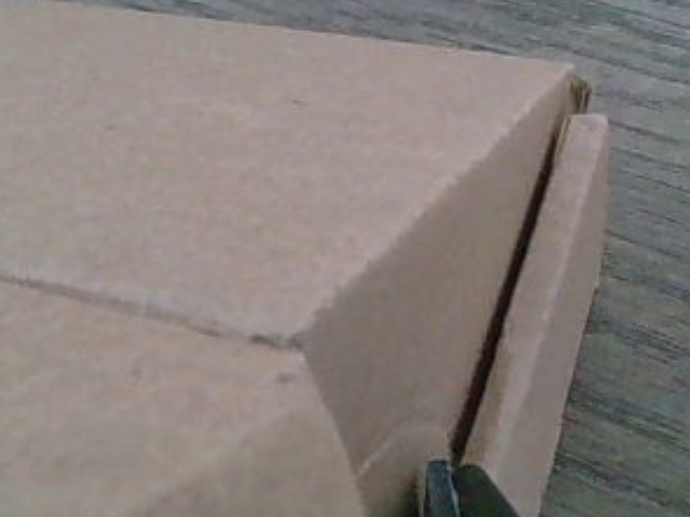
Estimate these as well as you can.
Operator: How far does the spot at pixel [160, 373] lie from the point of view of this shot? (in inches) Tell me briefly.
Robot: The spot at pixel [160, 373] sits 2.5 in from the camera.
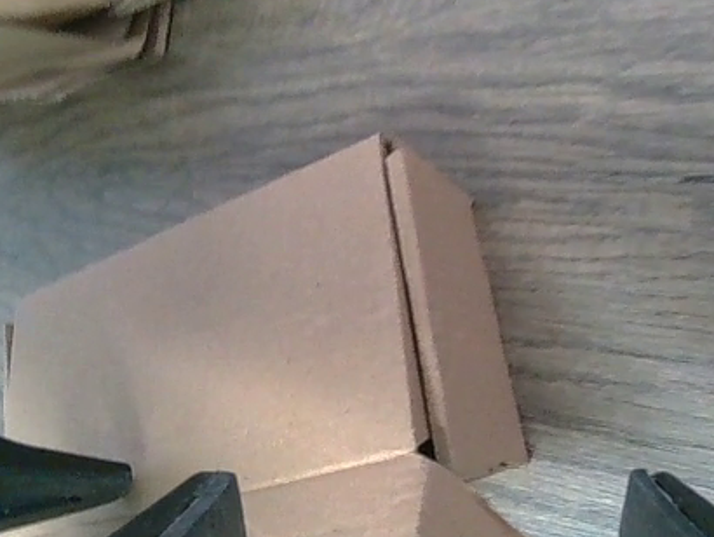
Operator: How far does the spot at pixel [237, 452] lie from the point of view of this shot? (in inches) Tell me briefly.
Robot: The spot at pixel [237, 452] sits 7.6 in from the camera.
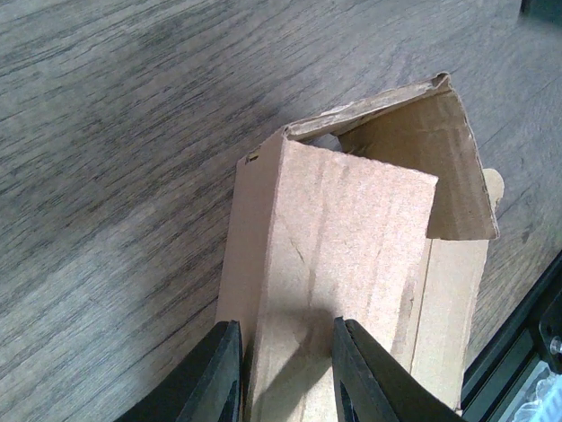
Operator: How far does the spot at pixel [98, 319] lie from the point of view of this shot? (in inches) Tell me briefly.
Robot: The spot at pixel [98, 319] sits 6.0 in from the camera.
